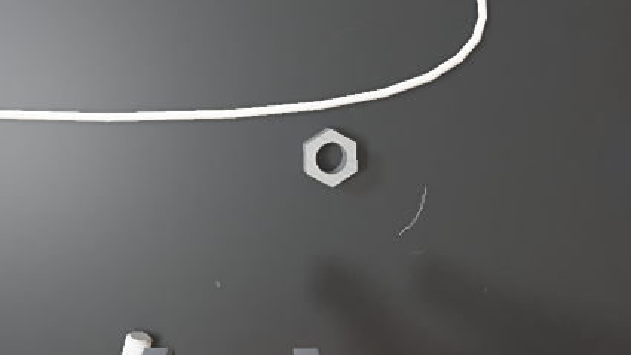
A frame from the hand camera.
- range to point (113, 5) (centimetres): 20.9
- the nut seen at (343, 167) camera depth (centimetres): 22.0
- depth of point (221, 119) (centimetres): 22.0
- direct distance the nut seen at (343, 167)–point (113, 5) (centimetres): 10.6
- point (189, 213) distance from viewpoint (centimetres): 22.3
- viewer distance to point (443, 64) (centimetres): 22.7
